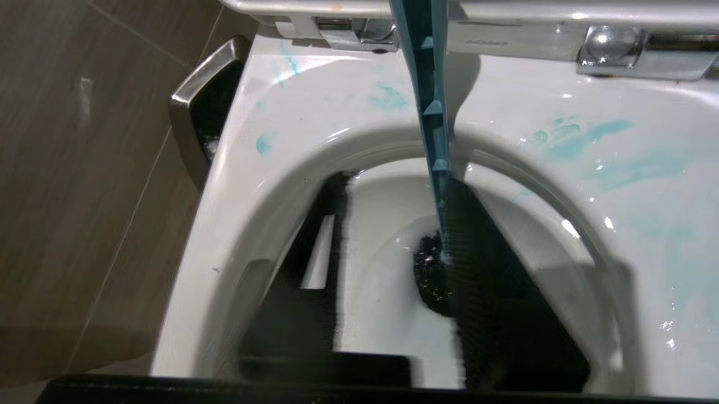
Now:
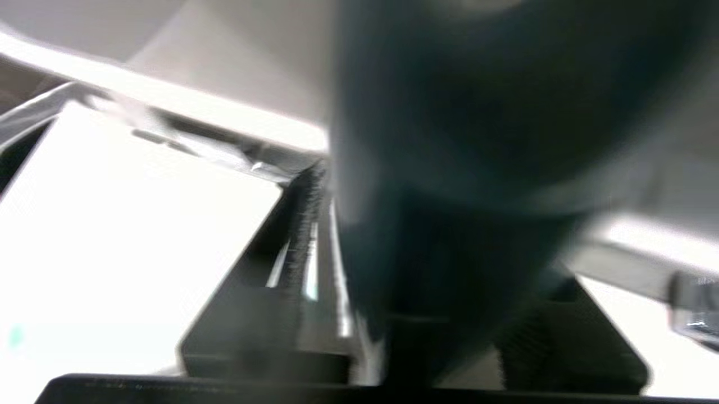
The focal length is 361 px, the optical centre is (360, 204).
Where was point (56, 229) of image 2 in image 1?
[265, 100]
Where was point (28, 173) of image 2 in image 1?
[243, 77]
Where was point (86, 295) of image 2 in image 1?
[287, 127]
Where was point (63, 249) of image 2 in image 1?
[271, 109]
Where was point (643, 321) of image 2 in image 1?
[582, 76]
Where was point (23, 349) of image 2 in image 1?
[264, 155]
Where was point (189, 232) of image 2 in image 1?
[334, 86]
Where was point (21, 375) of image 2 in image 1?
[266, 165]
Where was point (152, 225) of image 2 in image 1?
[314, 87]
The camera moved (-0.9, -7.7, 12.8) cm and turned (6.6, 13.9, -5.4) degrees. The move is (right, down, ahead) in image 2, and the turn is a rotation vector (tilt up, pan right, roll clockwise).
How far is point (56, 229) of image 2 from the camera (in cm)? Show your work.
Same point in image 1: (265, 100)
Lens distortion: small
With the camera's turn undone = (265, 100) rotated by (-6.6, -13.9, 5.4) degrees = (177, 123)
Parallax in x = 177 - 56 = 121 px
Pixels from centre = 177 - 360 = -183 px
Depth = (focal length × move right - pixels from centre × move ahead) / parallax = (361 × (-0.9) - (-183) × 12.8) / 121 = (-324.9 - (-2342.4)) / 121 = 2017.5 / 121 = 16.7 cm
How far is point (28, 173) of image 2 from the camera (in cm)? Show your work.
Same point in image 1: (243, 77)
Lens distortion: small
With the camera's turn undone = (243, 77) rotated by (-6.6, -13.9, 5.4) degrees = (155, 95)
Parallax in x = 155 - 28 = 127 px
Pixels from centre = 155 - 360 = -205 px
Depth = (focal length × move right - pixels from centre × move ahead) / parallax = (361 × (-0.9) - (-205) × 12.8) / 127 = (-324.9 - (-2624)) / 127 = 2299.1 / 127 = 18.1 cm
